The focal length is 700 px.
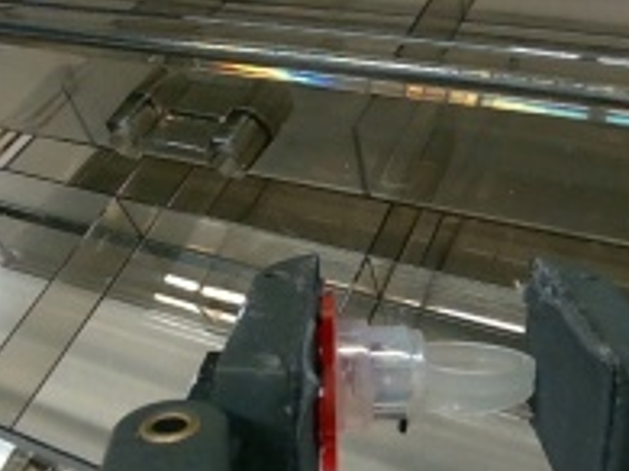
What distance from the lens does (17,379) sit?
22.1 cm

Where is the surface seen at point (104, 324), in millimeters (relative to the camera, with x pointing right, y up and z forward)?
(-67, -29, 229)

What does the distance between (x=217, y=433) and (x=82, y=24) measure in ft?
0.348

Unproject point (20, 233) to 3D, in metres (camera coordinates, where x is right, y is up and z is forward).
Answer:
(-0.093, 0.000, 0.230)

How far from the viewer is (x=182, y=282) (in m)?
0.232

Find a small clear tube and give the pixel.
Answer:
(466, 372)

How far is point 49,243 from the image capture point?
231 mm

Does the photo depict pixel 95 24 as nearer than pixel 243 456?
No

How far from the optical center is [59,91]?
161mm

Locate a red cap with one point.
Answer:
[327, 382]

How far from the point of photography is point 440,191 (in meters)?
0.134

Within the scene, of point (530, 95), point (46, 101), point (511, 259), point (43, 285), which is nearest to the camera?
point (530, 95)

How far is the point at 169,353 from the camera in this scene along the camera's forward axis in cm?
21.6

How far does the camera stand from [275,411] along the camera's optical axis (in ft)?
0.227

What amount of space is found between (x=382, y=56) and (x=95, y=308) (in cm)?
15.0

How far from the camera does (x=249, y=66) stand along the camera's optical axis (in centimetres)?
12.8

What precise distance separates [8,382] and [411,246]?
13.2 centimetres

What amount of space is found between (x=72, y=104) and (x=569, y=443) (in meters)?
0.129

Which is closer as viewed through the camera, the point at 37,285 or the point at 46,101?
the point at 46,101
